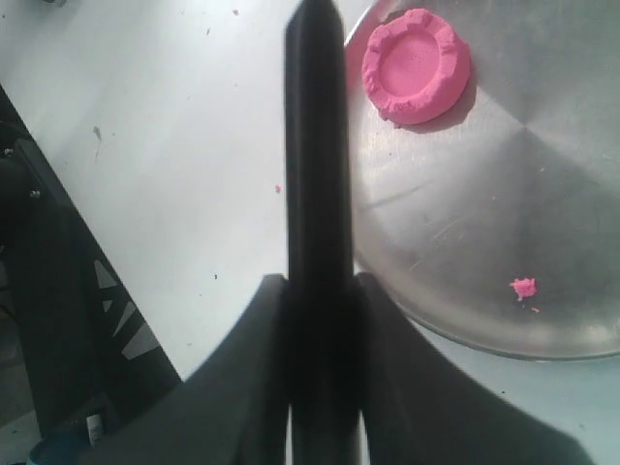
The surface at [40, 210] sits 0.501 meters from the camera.
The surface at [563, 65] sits 0.278 meters from the camera.
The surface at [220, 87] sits 0.425 meters from the camera.
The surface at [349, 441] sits 0.105 meters from the camera.
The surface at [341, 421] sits 0.105 meters from the camera.
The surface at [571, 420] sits 0.255 meters from the camera.
